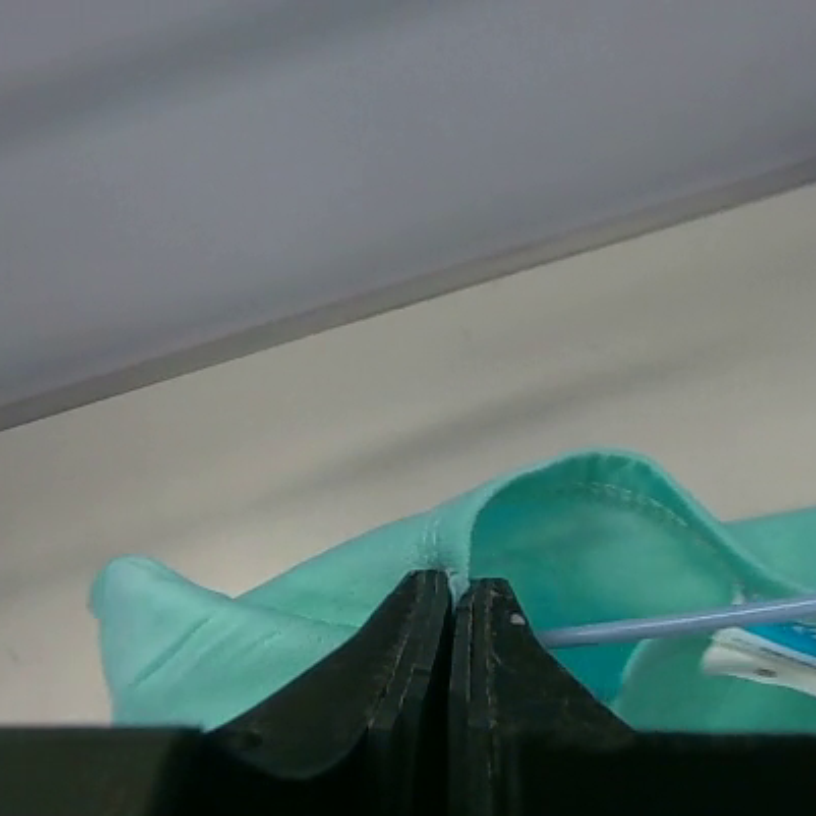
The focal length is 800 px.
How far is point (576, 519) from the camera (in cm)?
17.0
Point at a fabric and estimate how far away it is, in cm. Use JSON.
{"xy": [595, 534], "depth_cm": 17.0}
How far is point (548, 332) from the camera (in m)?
0.64
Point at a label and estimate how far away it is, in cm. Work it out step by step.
Location: (798, 656)
Opposite edges: (772, 684), (780, 625)
Size in the image = √((780 - 772)² + (684 - 625)²) = 60 px
Actual size ≈ 1.3 cm
Distance = focal length · actual size / size in the image = 800 · 1.3 / 60 = 17.3 cm
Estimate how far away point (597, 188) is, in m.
0.65
